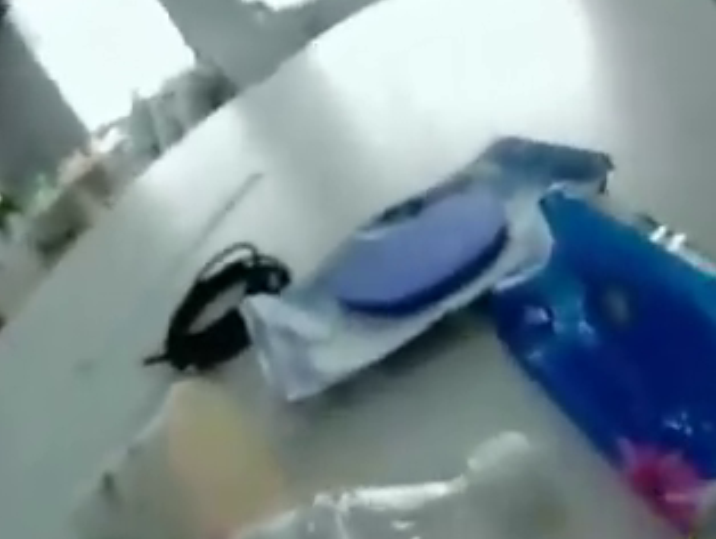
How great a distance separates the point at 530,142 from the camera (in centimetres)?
28.0

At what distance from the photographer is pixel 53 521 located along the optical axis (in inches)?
9.52

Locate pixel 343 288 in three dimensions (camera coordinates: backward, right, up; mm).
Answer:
(-269, -8, -11)

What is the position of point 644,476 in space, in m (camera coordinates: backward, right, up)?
(-0.119, 0.089, -0.058)

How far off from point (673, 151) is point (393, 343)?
21.6 centimetres

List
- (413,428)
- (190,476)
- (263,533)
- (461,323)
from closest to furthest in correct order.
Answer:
(263,533) → (190,476) → (413,428) → (461,323)

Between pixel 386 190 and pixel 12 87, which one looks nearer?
pixel 386 190

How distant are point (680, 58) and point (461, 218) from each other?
0.316 m

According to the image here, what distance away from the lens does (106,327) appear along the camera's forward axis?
43.6 cm

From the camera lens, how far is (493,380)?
188 millimetres

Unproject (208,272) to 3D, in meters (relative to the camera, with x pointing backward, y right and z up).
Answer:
(-0.405, -0.128, 0.000)

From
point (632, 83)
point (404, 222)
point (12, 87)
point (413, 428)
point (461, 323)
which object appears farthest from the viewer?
point (12, 87)

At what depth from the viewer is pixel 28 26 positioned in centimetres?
318.4

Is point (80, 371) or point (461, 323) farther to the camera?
point (80, 371)

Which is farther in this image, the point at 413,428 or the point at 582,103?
the point at 582,103

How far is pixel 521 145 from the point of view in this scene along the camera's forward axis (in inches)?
11.31

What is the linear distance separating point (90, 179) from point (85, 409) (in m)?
3.280

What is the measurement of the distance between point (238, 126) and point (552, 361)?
82.8 centimetres

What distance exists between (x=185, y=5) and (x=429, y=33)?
8.305ft

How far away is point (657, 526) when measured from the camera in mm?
112

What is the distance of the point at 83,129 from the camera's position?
3866 millimetres

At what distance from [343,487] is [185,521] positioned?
6.4 cm

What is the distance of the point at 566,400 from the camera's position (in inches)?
6.19
